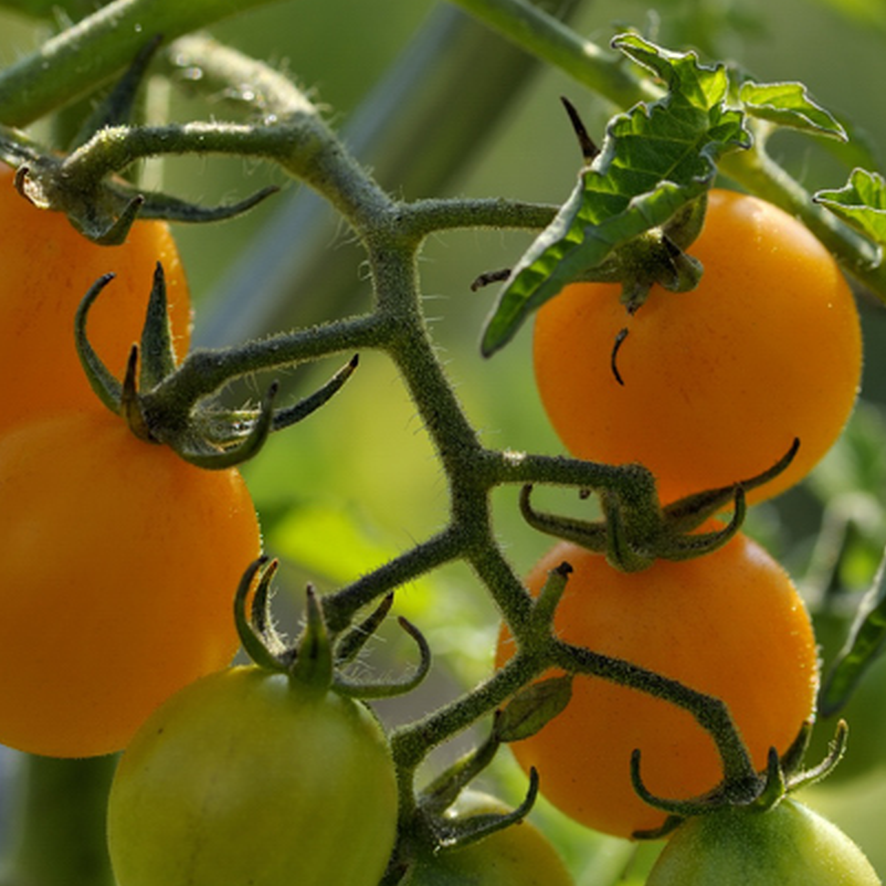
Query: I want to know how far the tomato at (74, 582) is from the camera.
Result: 23.0 cm
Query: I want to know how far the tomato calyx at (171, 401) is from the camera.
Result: 23.3 cm
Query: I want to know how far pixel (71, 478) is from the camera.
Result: 23.1 cm
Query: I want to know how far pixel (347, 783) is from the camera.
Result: 22.2 cm
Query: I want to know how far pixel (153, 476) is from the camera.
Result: 23.3 cm
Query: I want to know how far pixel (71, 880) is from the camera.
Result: 32.4 cm
